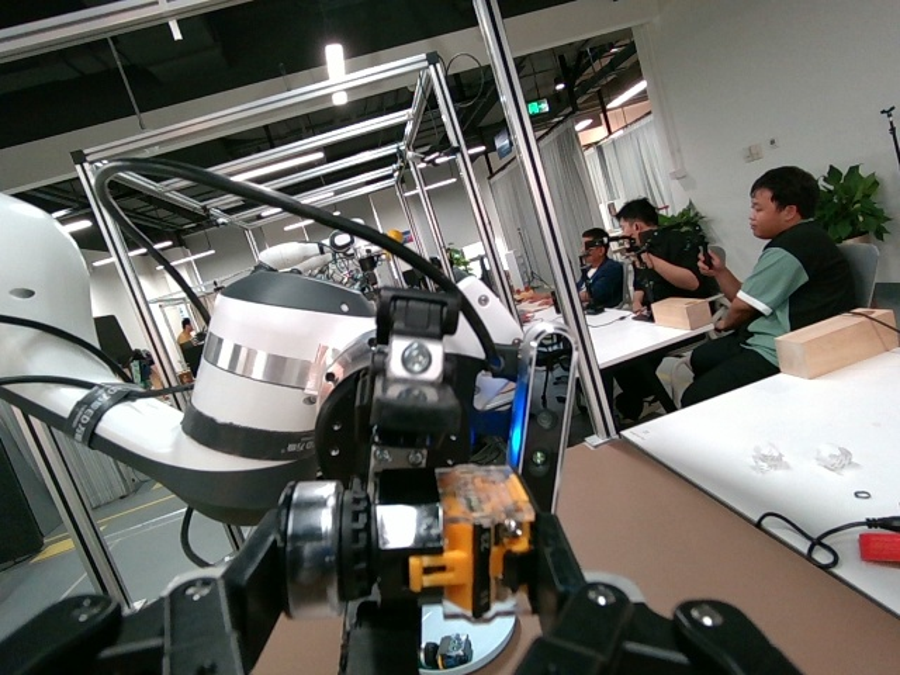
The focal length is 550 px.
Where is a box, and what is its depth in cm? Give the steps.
Position in the image: (841, 341)
Endpoints: (829, 320), (845, 365)
Apparent size = sqrt((845 - 829)^2 + (365 - 320)^2) = 48 px
Physical size ≈ 11.5 cm
Distance = focal length * physical size / apparent size = 550 * 11.5 / 48 = 131.8 cm
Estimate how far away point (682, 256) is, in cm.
262.5
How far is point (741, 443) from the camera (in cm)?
109.7
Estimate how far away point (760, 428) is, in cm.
113.3
